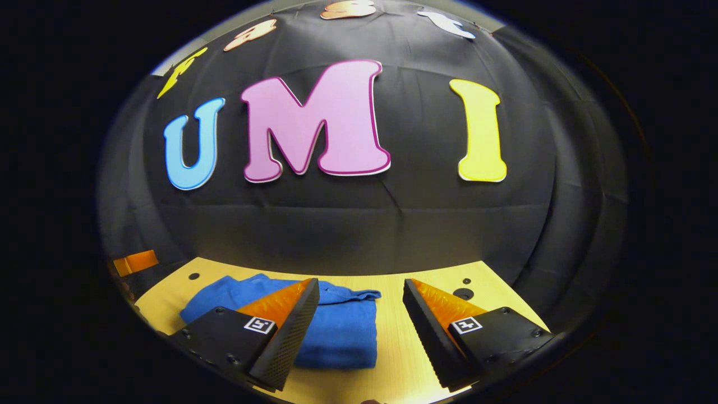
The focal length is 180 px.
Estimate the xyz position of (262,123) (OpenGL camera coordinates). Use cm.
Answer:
(-23.3, 22.5, -33.8)

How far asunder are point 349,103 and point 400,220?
1.037 feet

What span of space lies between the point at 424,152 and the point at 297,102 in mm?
306

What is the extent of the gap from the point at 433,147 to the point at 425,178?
0.260 feet

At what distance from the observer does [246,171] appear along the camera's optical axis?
15.04 inches

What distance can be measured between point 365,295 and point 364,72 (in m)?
0.578

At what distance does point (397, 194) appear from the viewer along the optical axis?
383mm

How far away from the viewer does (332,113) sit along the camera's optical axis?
1.076 feet

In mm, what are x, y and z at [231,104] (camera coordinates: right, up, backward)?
(-359, 321, -320)

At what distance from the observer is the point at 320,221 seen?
42.0 cm

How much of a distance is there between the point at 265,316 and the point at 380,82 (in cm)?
44.1

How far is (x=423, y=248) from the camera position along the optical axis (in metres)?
0.438

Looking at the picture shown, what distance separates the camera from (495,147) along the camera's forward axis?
0.329 m

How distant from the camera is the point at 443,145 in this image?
1.110ft

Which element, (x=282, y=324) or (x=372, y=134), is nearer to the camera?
(x=282, y=324)

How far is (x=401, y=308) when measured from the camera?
33.6 cm

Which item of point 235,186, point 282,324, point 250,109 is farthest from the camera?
point 235,186

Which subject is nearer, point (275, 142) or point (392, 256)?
point (275, 142)

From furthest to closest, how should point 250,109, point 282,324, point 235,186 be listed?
point 235,186, point 250,109, point 282,324

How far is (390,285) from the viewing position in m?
0.429

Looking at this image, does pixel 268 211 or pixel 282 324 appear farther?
pixel 268 211

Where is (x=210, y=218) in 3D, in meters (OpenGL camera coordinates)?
(-0.494, -0.045, -0.436)

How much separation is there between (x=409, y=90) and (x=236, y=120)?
434 millimetres
